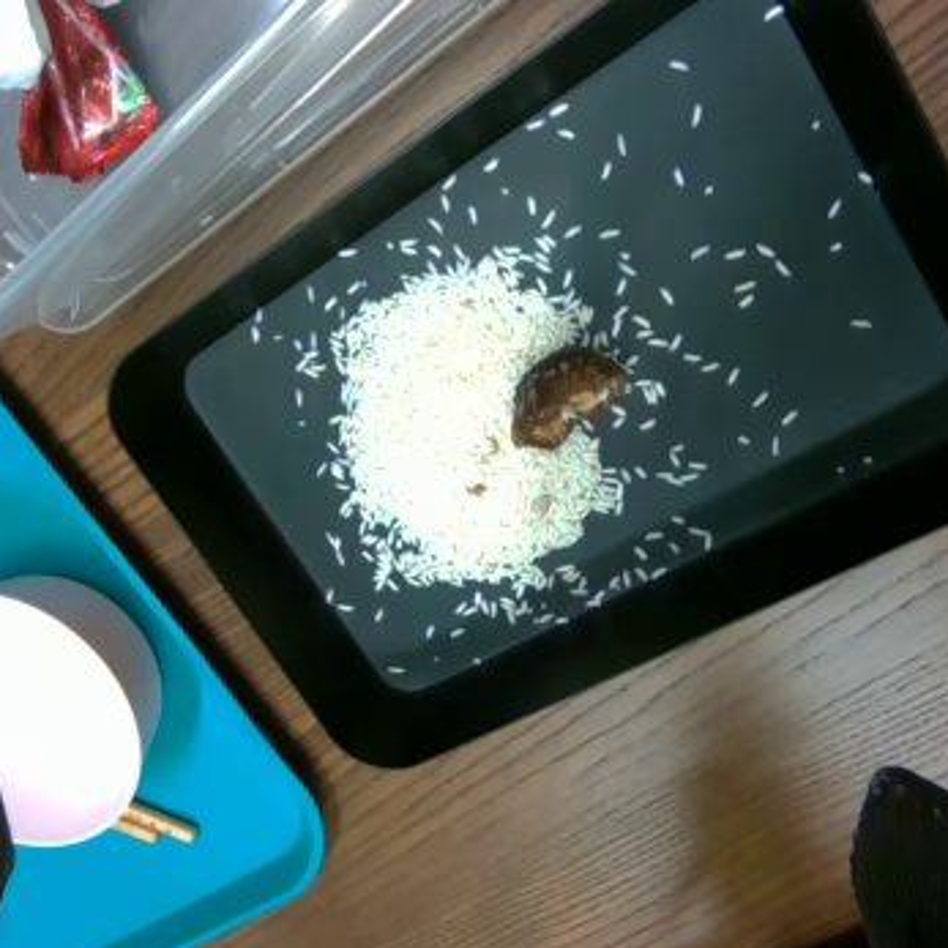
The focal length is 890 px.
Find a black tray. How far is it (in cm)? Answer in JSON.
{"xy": [922, 394], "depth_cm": 29.7}
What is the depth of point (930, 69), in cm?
26.8
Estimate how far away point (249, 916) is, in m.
0.42
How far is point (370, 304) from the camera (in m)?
0.33
